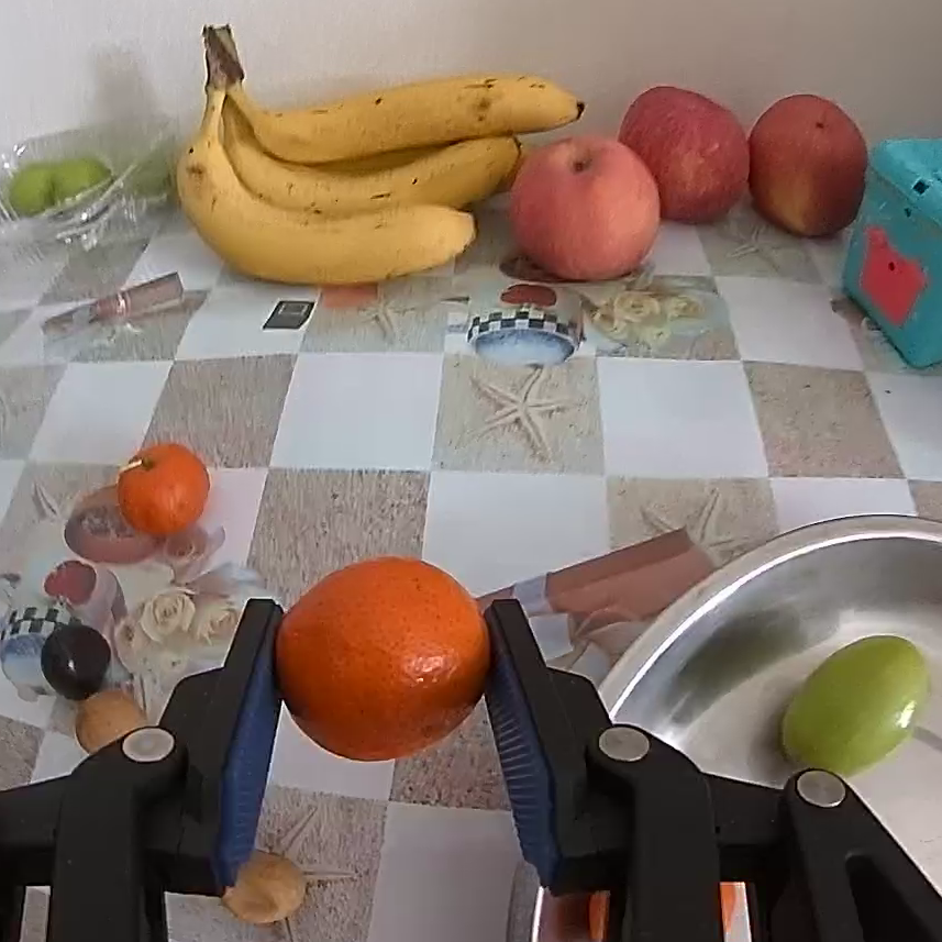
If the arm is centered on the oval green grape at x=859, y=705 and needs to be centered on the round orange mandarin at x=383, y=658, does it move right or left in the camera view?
Left
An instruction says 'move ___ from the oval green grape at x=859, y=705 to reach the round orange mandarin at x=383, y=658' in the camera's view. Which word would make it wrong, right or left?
Right
